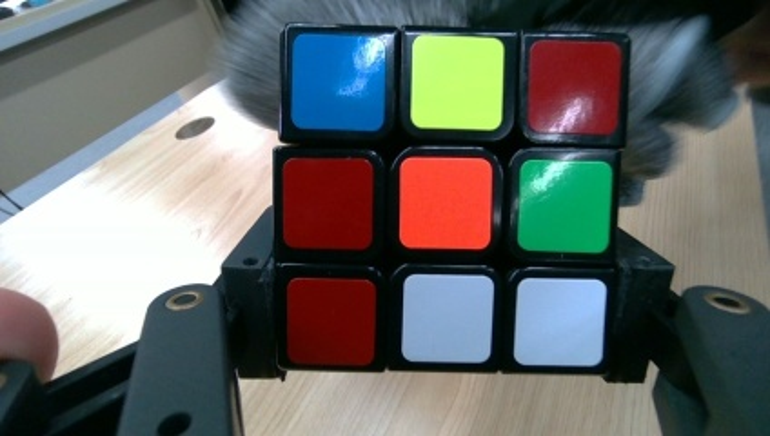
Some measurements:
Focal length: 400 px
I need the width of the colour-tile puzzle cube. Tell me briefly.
6.2 cm, roughly.
